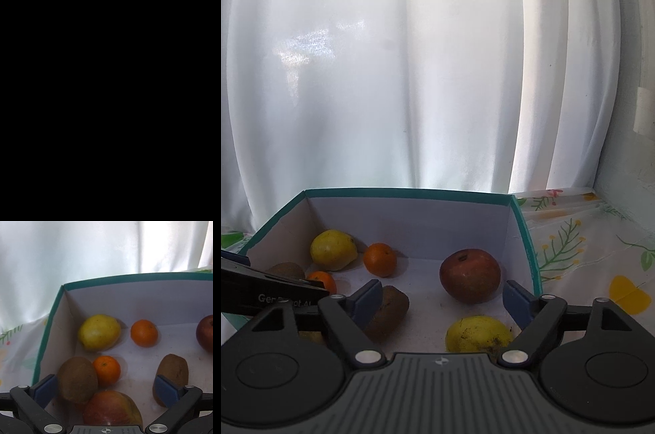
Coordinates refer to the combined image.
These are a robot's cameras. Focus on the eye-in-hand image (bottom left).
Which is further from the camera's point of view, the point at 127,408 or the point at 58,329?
the point at 58,329

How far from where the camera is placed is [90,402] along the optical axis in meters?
0.174

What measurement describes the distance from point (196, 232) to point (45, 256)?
32.9cm

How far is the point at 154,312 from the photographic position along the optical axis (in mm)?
285

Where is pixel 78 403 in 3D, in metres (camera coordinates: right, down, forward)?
(-0.029, 0.081, 0.176)

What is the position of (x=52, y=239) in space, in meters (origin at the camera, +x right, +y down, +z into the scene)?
(-0.090, -0.147, 0.262)

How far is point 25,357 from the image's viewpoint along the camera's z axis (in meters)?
0.298

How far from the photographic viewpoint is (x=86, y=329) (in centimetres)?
25.8

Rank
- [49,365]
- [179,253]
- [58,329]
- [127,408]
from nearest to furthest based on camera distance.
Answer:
[127,408]
[49,365]
[58,329]
[179,253]

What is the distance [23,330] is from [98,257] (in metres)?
0.212

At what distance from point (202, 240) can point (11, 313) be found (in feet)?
1.520

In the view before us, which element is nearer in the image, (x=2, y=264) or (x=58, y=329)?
(x=58, y=329)

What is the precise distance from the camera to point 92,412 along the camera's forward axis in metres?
0.164

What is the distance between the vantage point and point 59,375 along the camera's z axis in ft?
0.627

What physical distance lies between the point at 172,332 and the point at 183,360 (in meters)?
0.081

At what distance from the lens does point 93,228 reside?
0.272 m

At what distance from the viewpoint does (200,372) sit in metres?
0.237

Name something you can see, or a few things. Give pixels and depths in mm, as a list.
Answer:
- teal-rimmed white box [152, 276]: 241 mm
- red-yellow apple [112, 407]: 161 mm
- yellow pear [99, 333]: 255 mm
